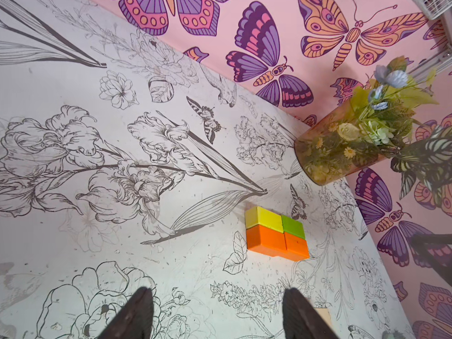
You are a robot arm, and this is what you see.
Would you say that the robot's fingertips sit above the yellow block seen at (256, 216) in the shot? No.
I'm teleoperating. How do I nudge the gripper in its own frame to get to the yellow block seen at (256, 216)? The TCP reaches the yellow block seen at (256, 216) after a tool-frame translation of 0.058 m right, 0.137 m down and 0.232 m forward.
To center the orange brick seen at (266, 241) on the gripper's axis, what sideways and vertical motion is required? Move the gripper 0.069 m right and 0.159 m down.
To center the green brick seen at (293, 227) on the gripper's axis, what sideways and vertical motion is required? Aligning the claw with the green brick seen at (293, 227) in the end effector's frame takes 0.131 m right and 0.182 m down.
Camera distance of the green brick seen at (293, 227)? Depth: 0.410 m.
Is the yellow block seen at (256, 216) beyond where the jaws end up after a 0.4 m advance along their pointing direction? no
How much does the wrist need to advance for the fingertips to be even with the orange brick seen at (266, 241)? Roughly 0.202 m.
